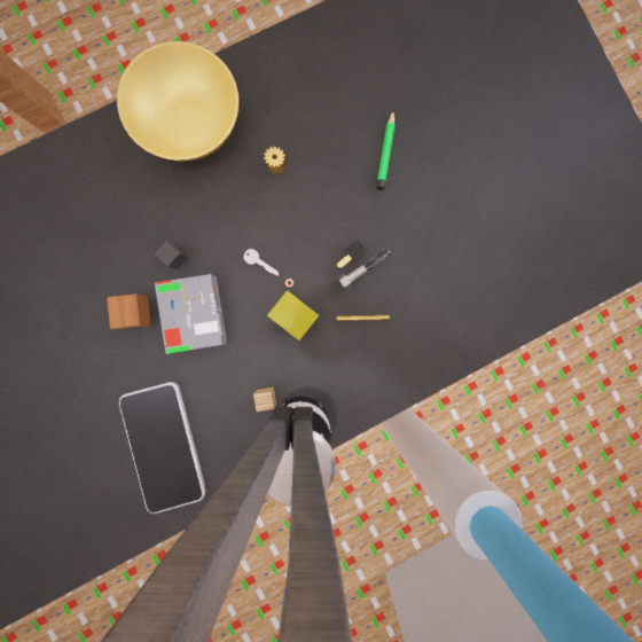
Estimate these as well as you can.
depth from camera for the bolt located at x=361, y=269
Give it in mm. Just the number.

331

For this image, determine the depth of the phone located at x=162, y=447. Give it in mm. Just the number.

328

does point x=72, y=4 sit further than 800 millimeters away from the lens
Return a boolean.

True

